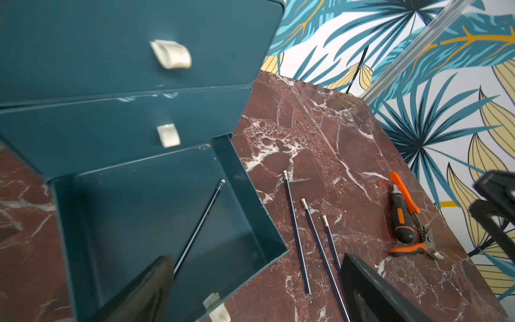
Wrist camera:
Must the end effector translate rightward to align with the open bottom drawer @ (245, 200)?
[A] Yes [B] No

B

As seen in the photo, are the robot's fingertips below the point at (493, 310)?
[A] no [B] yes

A

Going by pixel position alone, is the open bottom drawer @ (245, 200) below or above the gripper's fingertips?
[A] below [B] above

B

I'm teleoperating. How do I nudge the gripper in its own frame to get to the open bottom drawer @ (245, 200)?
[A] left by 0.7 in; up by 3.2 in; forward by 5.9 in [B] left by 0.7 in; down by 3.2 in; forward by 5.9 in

B

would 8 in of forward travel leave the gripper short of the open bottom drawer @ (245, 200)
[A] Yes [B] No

B

